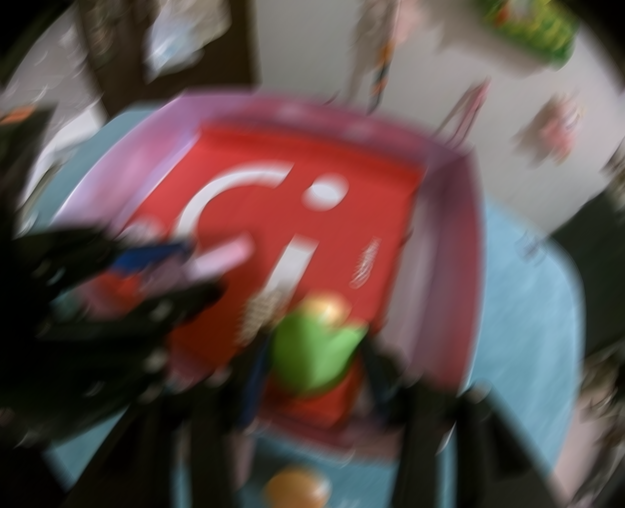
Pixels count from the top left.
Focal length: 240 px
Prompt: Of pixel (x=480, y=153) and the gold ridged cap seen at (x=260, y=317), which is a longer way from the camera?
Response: pixel (x=480, y=153)

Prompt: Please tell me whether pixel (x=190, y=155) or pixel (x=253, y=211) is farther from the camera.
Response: pixel (x=190, y=155)

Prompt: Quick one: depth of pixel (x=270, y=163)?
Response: 220 millimetres

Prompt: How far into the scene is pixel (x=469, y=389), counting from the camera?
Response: 64 millimetres

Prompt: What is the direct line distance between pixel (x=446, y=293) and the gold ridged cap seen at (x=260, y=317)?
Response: 117 millimetres

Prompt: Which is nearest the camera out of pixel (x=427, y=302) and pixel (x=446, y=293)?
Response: pixel (x=446, y=293)

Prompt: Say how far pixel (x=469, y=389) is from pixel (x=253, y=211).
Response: 195 millimetres

